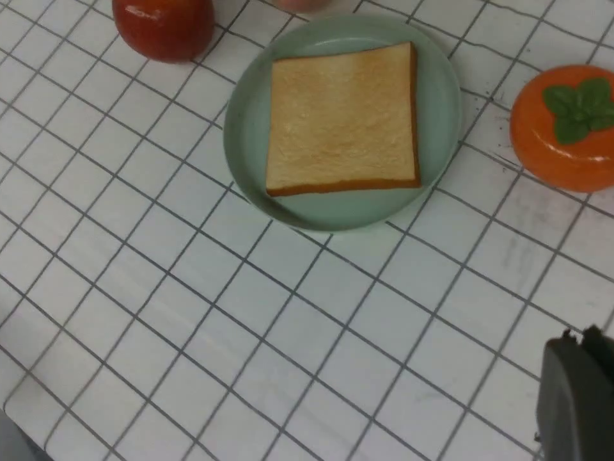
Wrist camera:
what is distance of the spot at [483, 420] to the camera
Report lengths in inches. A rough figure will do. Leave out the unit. 14
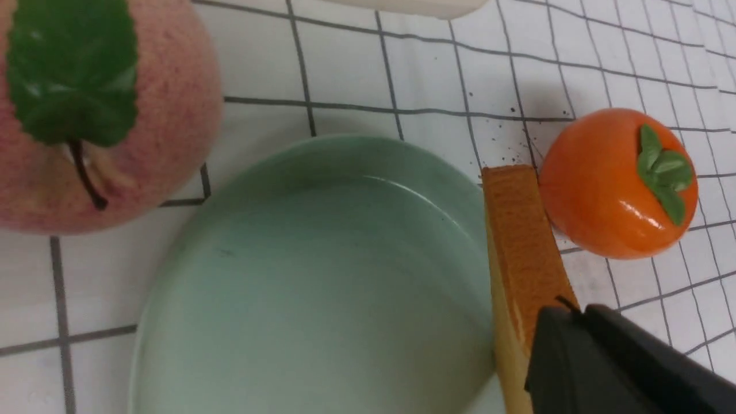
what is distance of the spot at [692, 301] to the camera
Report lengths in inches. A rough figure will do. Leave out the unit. 16
